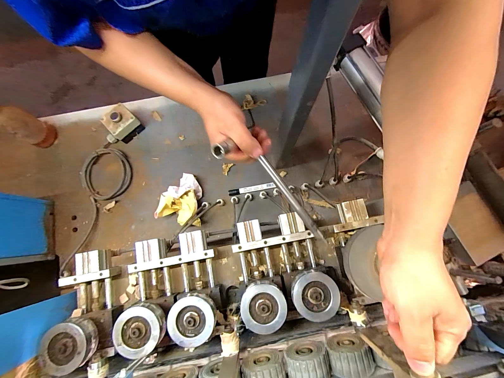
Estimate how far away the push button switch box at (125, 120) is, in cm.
66.7
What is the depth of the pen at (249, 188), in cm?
63.9
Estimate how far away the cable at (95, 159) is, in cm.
65.9
